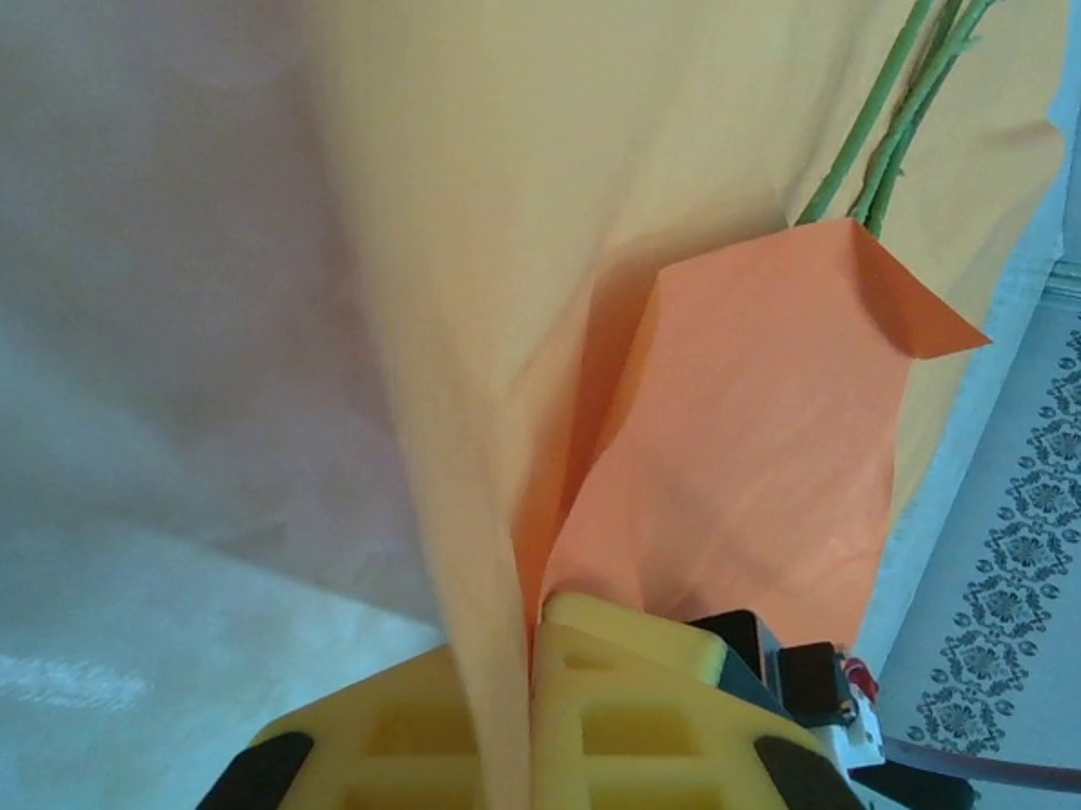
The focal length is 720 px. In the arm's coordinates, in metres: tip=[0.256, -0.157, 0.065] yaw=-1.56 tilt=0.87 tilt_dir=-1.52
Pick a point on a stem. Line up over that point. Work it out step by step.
Stem: at (904, 44)
Where the gripper would land: (307, 515)
Offset right in the image: about 0.242 m
Offset up in the image: about 0.082 m
Image right, in the arm's axes = (cos(yaw), sin(yaw)) = (cos(-1.56), sin(-1.56)) = (0.011, -1.000)
Image up, in the arm's axes = (-sin(yaw), cos(yaw)) = (1.000, 0.011)
Move = offset right * image right + offset up * image up = 0.242 * (0.011, -1.000) + 0.082 * (1.000, 0.011) = (0.085, -0.241) m
Goal = tip + move = (0.256, -0.157) + (0.085, -0.241) = (0.341, -0.398) m
Length of the move = sqrt(0.085^2 + (-0.241)^2) = 0.256 m
Already lined up (within 0.02 m)? 0.256 >= 0.02, so no
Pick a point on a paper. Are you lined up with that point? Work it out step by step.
Paper: at (561, 129)
Where the gripper would land: (307, 515)
Offset right in the image: about 0.062 m
Offset up in the image: about 0.060 m
Image right, in the arm's axes = (cos(yaw), sin(yaw)) = (cos(-1.56), sin(-1.56)) = (0.011, -1.000)
Image up, in the arm's axes = (-sin(yaw), cos(yaw)) = (1.000, 0.011)
Move = offset right * image right + offset up * image up = 0.062 * (0.011, -1.000) + 0.060 * (1.000, 0.011) = (0.061, -0.061) m
Goal = tip + move = (0.256, -0.157) + (0.061, -0.061) = (0.317, -0.218) m
Length of the move = sqrt(0.061^2 + (-0.061)^2) = 0.086 m
Lined up (within 0.02 m)? 0.086 >= 0.02, so no
